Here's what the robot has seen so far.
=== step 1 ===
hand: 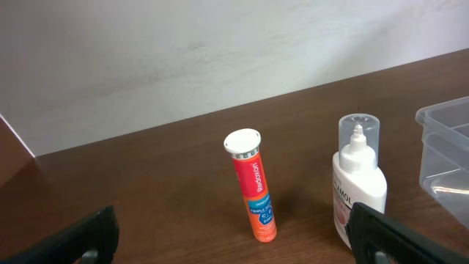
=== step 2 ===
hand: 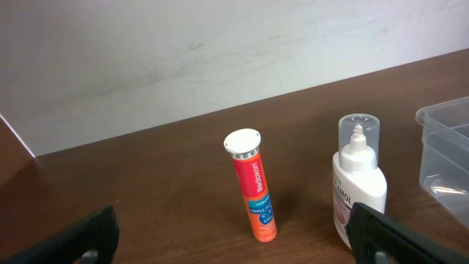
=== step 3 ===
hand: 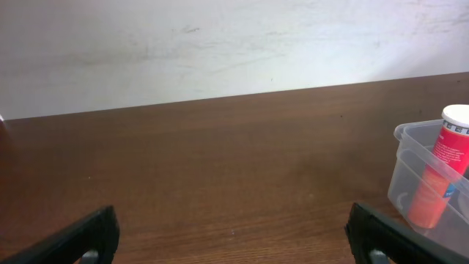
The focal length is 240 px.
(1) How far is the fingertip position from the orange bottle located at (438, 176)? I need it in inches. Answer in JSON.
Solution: {"result_in": 9.0}
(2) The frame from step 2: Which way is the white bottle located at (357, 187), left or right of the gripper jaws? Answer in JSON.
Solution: {"result": "right"}
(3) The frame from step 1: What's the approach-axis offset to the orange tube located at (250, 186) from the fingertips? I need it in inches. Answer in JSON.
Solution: {"result_in": 4.5}
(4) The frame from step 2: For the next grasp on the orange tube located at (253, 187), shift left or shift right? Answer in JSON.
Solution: {"result": "right"}
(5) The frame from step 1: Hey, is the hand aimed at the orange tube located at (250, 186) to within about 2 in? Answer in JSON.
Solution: {"result": false}
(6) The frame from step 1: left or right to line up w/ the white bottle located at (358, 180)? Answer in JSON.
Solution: {"result": "right"}
